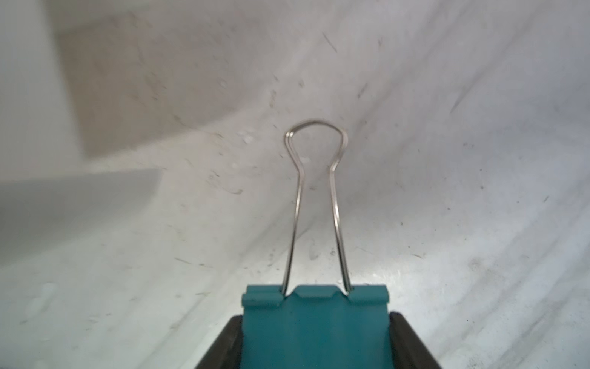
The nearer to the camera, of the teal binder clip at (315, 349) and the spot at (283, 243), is the teal binder clip at (315, 349).
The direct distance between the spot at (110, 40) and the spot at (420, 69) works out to 20 cm.
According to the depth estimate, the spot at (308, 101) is 16 cm from the camera.
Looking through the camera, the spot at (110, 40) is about 17 cm away.
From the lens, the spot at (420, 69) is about 15 cm away.
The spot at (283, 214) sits 16 cm from the camera.
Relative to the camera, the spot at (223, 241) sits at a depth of 17 cm.
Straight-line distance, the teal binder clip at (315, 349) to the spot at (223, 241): 10 cm.
